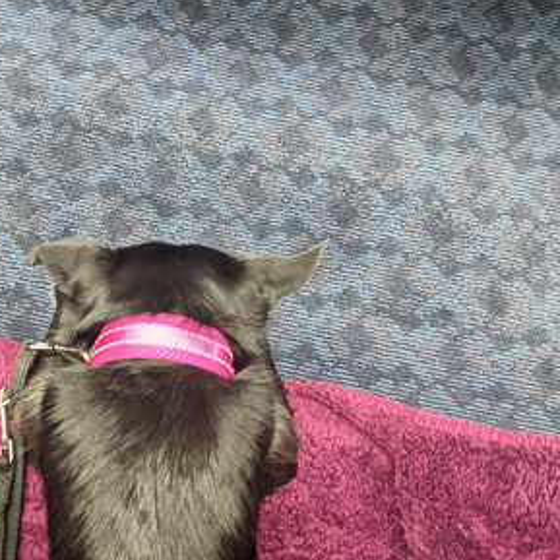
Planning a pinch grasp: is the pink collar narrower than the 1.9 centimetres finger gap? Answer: Nope
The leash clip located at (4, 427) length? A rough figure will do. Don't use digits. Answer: Six centimetres
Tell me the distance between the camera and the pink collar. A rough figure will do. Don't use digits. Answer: Eighty-two centimetres
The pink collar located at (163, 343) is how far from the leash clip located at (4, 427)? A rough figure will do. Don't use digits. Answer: Sixteen centimetres
